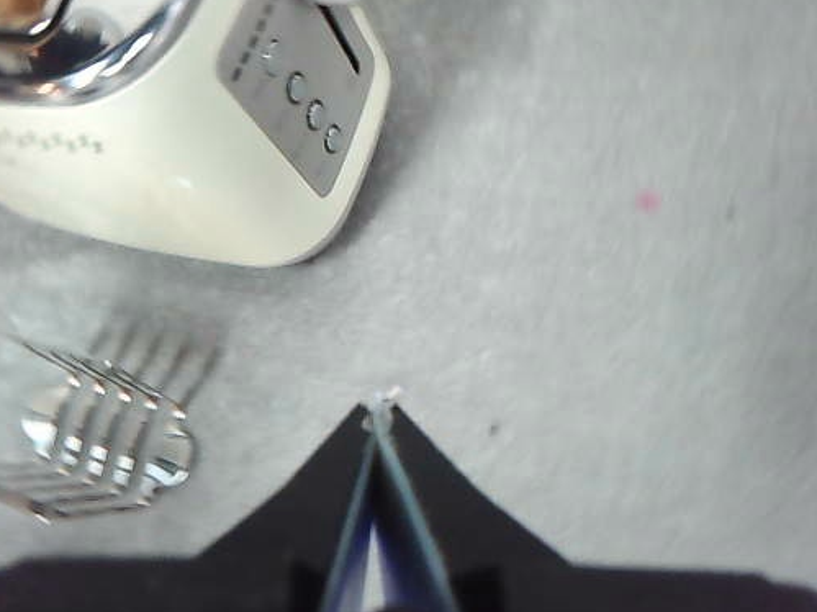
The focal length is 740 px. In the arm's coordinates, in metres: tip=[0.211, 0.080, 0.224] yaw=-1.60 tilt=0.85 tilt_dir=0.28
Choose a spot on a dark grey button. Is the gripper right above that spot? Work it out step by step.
Dark grey button: pixel (334, 141)
Going straight down, the gripper lands at: (548, 535)
Error right in the picture ≈ -0.078 m
Error up in the picture ≈ 0.176 m
Picture right, in the arm's axes = (cos(yaw), sin(yaw)) = (cos(-1.60), sin(-1.60)) = (-0.029, -1.000)
Picture up, in the arm's axes = (-sin(yaw), cos(yaw)) = (1.000, -0.029)
Move = error right · picture right + error up · picture up = -0.078 · (-0.029, -1.000) + 0.176 · (1.000, -0.029) = (0.178, 0.073) m
Target = tip + move = (0.211, 0.080) + (0.178, 0.073) = (0.389, 0.153) m
Distance to move = √(0.178² + 0.073²) = 0.192 m
Lined up (within 0.02 m)? 0.192 ≥ 0.02, so no
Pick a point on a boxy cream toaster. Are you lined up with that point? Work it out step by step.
Boxy cream toaster: pixel (185, 99)
Going straight down, the gripper lands at: (548, 535)
Error right in the picture ≈ -0.096 m
Error up in the picture ≈ 0.136 m
Picture right, in the arm's axes = (cos(yaw), sin(yaw)) = (cos(-1.60), sin(-1.60)) = (-0.029, -1.000)
Picture up, in the arm's axes = (-sin(yaw), cos(yaw)) = (1.000, -0.029)
Move = error right · picture right + error up · picture up = -0.096 · (-0.029, -1.000) + 0.136 · (1.000, -0.029) = (0.139, 0.092) m
Target = tip + move = (0.211, 0.080) + (0.139, 0.092) = (0.350, 0.172) m
Distance to move = √(0.139² + 0.092²) = 0.167 m
Lined up (within 0.02 m)? 0.167 ≥ 0.02, so no
